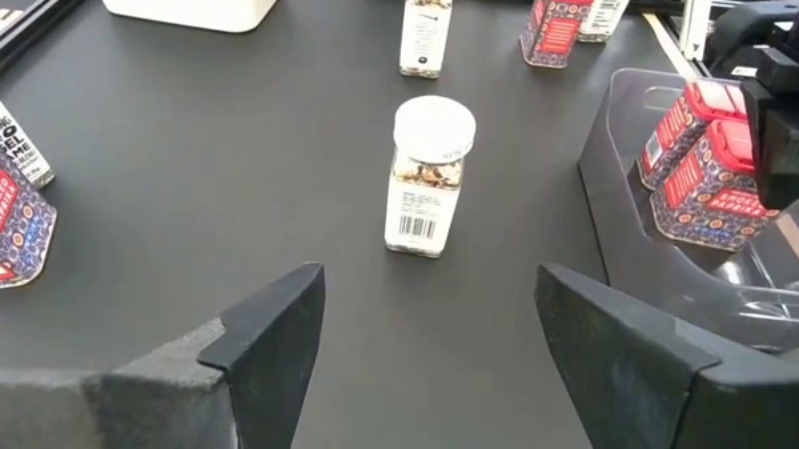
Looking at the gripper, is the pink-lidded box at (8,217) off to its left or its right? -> Left.
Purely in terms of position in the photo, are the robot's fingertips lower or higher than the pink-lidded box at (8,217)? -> Lower.
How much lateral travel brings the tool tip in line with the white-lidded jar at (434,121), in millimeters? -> 15 mm right.
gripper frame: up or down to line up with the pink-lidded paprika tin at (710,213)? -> Down.
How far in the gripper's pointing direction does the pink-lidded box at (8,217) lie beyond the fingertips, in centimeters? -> 14.7 cm.
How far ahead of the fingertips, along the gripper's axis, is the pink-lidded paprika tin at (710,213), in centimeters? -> 19.3 cm.
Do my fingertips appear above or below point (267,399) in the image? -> Above.
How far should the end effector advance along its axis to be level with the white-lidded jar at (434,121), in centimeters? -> 14.9 cm.
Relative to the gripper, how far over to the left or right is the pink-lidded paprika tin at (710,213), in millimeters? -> 219 mm right.
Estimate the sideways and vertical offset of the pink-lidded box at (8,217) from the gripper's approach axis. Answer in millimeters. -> 244 mm left, 36 mm down.
